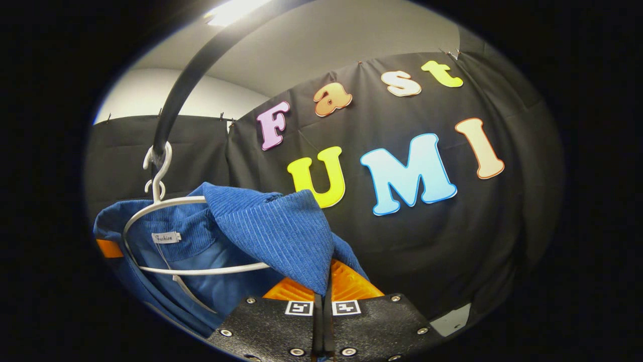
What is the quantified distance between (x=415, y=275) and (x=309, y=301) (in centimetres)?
74.1

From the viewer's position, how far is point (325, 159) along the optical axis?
0.804 m

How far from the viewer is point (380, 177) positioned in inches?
26.26

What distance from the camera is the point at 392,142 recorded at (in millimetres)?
651

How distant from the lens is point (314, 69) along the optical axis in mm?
1892

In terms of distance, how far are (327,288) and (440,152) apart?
71.1 centimetres

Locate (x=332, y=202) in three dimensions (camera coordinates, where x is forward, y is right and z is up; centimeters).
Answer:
(76.9, 4.5, -9.5)

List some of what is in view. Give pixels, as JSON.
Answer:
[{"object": "white hanger", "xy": [158, 190]}]

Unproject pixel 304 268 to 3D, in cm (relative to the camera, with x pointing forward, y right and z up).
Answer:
(9.4, -1.3, -6.3)

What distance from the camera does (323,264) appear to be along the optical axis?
0.336 ft

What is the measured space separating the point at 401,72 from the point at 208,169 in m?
1.487

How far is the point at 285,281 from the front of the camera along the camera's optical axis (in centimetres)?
9.5

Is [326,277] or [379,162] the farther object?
[379,162]

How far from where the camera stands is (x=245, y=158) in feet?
3.466

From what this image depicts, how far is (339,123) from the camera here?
0.780m

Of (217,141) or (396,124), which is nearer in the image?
(396,124)

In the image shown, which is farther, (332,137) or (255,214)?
(332,137)

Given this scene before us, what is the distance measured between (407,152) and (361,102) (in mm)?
379
